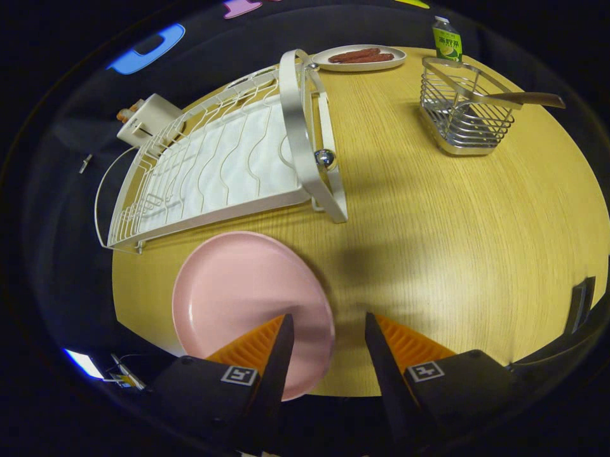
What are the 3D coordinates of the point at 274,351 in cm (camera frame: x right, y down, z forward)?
(-1.8, 7.3, 9.0)

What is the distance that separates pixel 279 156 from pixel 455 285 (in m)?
0.24

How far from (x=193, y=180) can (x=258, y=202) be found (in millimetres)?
192

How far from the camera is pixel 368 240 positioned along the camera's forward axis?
6.86 inches

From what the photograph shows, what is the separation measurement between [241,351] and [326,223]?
14.7 cm

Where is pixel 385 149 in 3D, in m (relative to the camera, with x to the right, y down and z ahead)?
(0.084, -0.100, 0.199)

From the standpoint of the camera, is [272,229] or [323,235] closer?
[323,235]

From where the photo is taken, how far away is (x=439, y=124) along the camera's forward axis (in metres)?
0.15

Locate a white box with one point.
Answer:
(147, 119)

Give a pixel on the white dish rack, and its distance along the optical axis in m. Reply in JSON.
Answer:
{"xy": [216, 158], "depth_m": 0.275}

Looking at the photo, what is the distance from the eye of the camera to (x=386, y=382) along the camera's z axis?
6.4 centimetres

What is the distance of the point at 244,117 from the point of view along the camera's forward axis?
0.946 feet

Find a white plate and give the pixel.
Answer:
(359, 58)

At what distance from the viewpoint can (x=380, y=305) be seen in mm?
150

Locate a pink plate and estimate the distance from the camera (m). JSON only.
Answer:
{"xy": [235, 285], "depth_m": 0.198}

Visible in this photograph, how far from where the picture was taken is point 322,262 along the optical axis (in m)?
0.19

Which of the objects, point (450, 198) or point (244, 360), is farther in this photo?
point (450, 198)

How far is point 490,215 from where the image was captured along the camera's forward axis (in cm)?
13.1

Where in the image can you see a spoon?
[527, 98]

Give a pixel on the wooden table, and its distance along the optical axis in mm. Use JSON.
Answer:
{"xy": [457, 254], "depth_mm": 134}

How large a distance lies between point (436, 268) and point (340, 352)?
116 mm

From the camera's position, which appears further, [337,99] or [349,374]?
[337,99]

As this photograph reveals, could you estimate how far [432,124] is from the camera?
16.0cm
